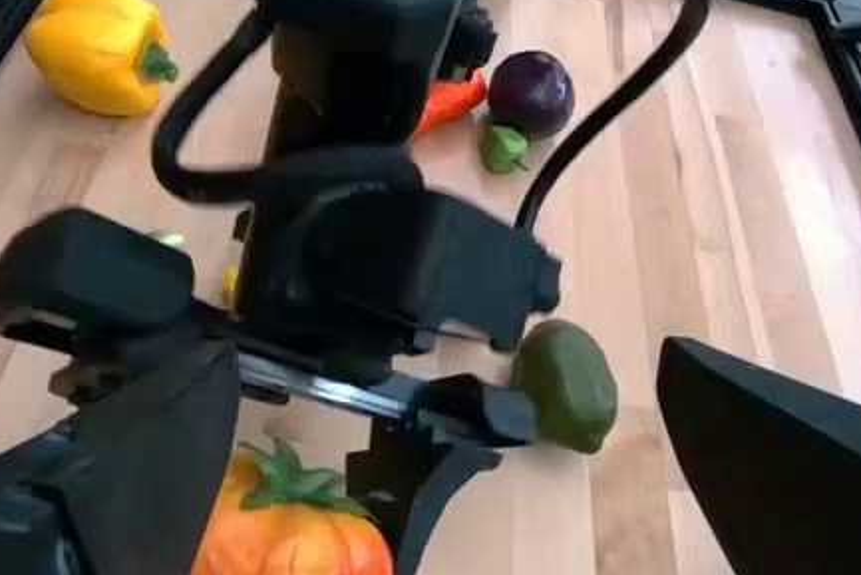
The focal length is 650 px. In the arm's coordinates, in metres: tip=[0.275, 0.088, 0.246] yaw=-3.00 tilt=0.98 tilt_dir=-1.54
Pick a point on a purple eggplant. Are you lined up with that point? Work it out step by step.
Purple eggplant: pixel (529, 90)
Going straight down, the gripper lands at: (362, 519)
Gap right in the image ≈ 0.135 m
Gap up in the image ≈ 0.335 m
Image right, in the arm's axes = (cos(yaw), sin(yaw)) = (cos(-3.00), sin(-3.00)) = (-0.990, -0.141)
Image up, in the arm's axes = (-sin(yaw), cos(yaw)) = (0.141, -0.990)
Move = gap right × image right + gap up × image up = 0.135 × (-0.990, -0.141) + 0.335 × (0.141, -0.990) = (-0.086, -0.351) m
Target = tip + move = (0.275, 0.088) + (-0.086, -0.351) = (0.189, -0.263) m
Length of the move = √((-0.086)² + (-0.351)²) = 0.361 m
Lined up (within 0.02 m)? 0.361 ≥ 0.02, so no
